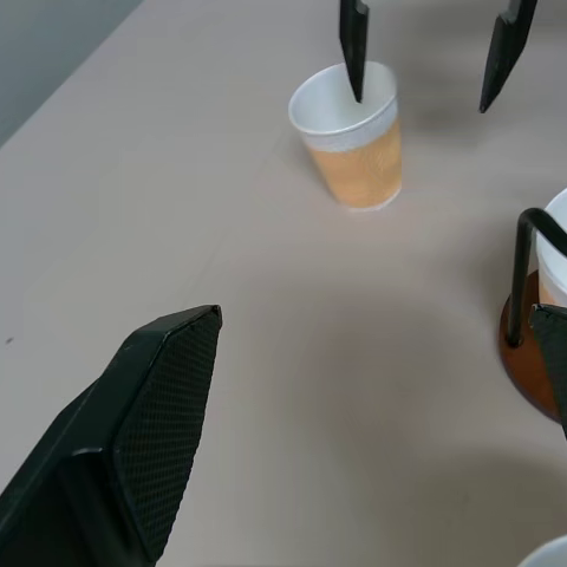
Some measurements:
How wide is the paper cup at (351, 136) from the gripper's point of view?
6.5 cm
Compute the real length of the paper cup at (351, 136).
9.9 cm
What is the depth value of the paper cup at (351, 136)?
28.6 cm
